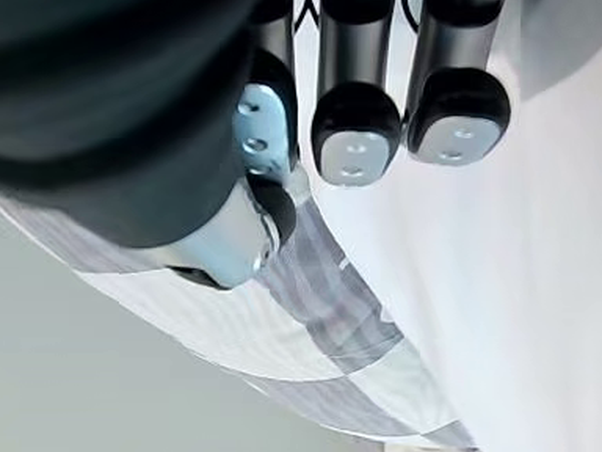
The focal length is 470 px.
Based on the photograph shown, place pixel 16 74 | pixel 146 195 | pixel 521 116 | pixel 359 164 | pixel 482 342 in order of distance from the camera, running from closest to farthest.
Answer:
1. pixel 16 74
2. pixel 146 195
3. pixel 359 164
4. pixel 521 116
5. pixel 482 342

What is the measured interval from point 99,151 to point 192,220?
0.079ft

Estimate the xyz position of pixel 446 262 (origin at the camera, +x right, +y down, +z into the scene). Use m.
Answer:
(0.056, 0.014, 0.184)

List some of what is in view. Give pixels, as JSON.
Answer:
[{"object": "grey checked pillow", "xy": [289, 306]}]

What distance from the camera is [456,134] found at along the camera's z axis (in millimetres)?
94

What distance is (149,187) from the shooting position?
68mm

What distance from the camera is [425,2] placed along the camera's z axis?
0.087 m

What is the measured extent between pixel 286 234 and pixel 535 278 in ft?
0.333

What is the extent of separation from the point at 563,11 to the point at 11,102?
0.123m

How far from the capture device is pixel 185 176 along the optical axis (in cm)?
7.0

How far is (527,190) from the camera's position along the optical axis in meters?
0.152

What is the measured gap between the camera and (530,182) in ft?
0.493

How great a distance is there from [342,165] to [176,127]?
4.4cm

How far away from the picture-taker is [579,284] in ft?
0.522

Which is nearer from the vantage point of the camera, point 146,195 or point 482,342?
point 146,195

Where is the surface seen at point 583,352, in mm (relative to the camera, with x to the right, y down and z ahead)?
(104, 47, 173)

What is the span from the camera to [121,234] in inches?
3.09

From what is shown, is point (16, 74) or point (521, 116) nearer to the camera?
point (16, 74)
